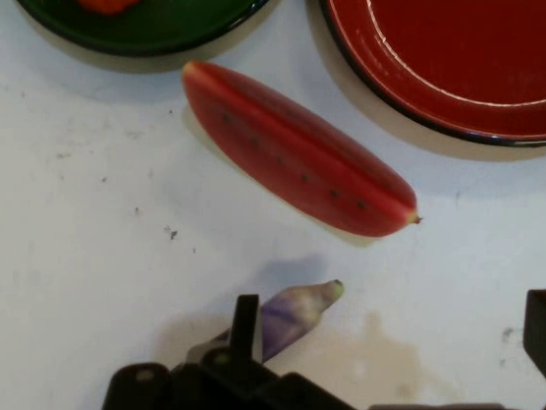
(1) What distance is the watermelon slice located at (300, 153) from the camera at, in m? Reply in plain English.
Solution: In camera coordinates, the watermelon slice located at (300, 153) has a depth of 0.321 meters.
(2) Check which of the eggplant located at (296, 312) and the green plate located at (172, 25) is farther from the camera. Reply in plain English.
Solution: Checking the eggplant located at (296, 312) against the green plate located at (172, 25), the farther from the camera turns out to be the green plate.
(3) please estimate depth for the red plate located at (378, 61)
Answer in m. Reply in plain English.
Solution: Measured from the camera, the red plate located at (378, 61) is 0.374 meters away.
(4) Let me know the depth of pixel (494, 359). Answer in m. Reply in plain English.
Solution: Pixel (494, 359) has a depth from the camera of 0.364 meters.
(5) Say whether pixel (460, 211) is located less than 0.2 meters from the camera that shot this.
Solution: Nope
